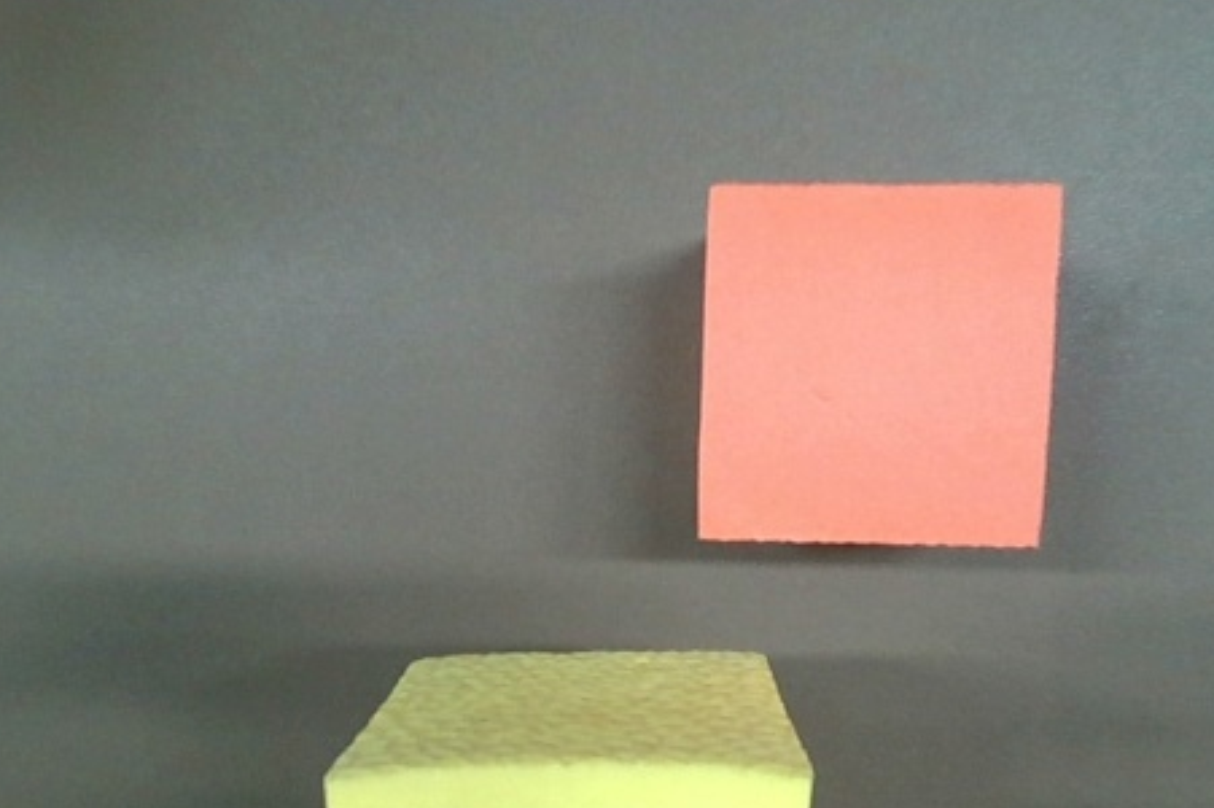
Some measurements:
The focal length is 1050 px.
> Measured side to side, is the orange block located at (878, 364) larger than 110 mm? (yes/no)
No
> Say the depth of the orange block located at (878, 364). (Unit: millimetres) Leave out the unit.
180
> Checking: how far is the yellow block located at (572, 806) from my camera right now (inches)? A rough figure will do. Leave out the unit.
5
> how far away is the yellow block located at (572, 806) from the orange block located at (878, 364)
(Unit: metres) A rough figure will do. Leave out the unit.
0.10
